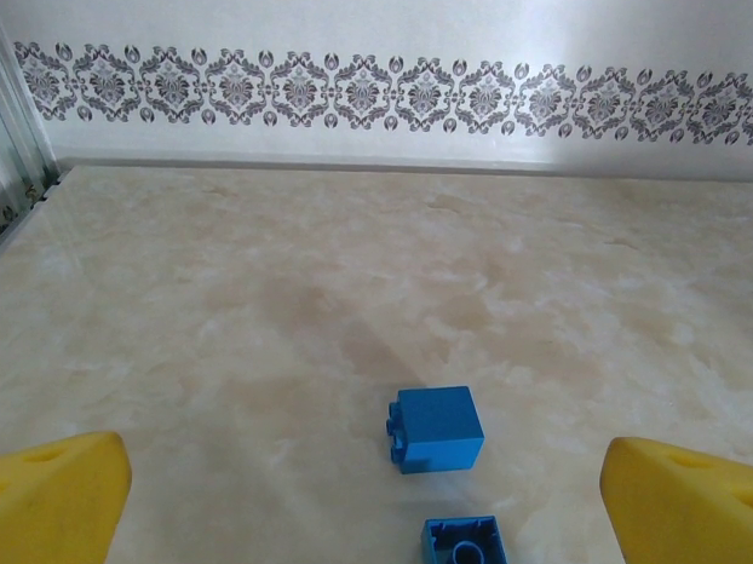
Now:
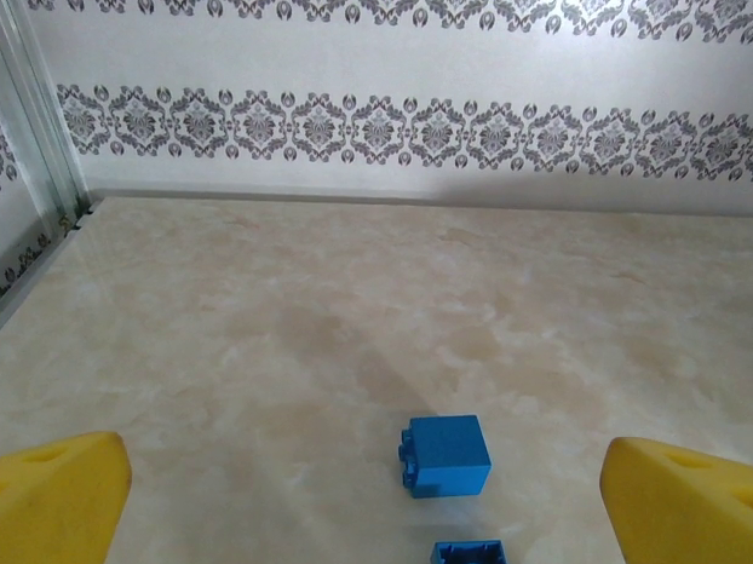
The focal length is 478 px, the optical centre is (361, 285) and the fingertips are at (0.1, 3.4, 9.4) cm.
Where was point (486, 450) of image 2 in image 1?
[478, 422]
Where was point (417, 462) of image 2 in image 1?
[406, 436]
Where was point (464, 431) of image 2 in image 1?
[455, 403]
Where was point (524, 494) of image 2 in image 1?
[518, 467]
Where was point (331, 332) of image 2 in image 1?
[314, 303]
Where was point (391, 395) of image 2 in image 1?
[378, 367]
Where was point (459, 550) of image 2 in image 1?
[451, 527]
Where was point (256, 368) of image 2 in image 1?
[235, 342]
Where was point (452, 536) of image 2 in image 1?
[443, 513]
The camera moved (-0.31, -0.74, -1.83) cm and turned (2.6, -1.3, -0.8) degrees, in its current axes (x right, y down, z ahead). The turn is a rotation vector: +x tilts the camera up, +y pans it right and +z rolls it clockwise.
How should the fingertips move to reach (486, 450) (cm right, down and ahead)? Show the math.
In image 1: (478, 422)
Lens distortion: small
With the camera's turn undone = (478, 422) rotated by (-2.6, 1.3, 0.8) degrees = (489, 448)
Shift in x = 489 - 486 = 3 px, too small to triangulate
Depth by eye ~ 25.2 cm
Right of the camera = (x - centre x) * depth / focal length = (486 - 361) * 25.2 / 478 = 6.6 cm
Down from the camera = (y - centre y) * depth / focal length = (450 - 285) * 25.2 / 478 = 8.7 cm
From the fingertips = (right, down, depth) - fingertips = (6.6, 8.7, 25.2) - (0.1, 3.4, 9.4) = (6.5, 5.3, 15.8) cm
Between the fingers? no
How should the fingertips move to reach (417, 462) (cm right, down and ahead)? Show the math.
In image 1: (406, 436)
Lens distortion: small
With the camera's turn undone = (406, 436) rotated by (-2.6, 1.3, 0.8) degrees = (415, 461)
Shift in x = 415 - 417 = -2 px, too small to triangulate
Depth by eye ~ 24.7 cm
Right of the camera = (x - centre x) * depth / focal length = (417 - 361) * 24.7 / 478 = 2.9 cm
Down from the camera = (y - centre y) * depth / focal length = (462 - 285) * 24.7 / 478 = 9.1 cm
From the fingertips = (right, down, depth) - fingertips = (2.9, 9.1, 24.7) - (0.1, 3.4, 9.4) = (2.8, 5.7, 15.3) cm
Between the fingers? no
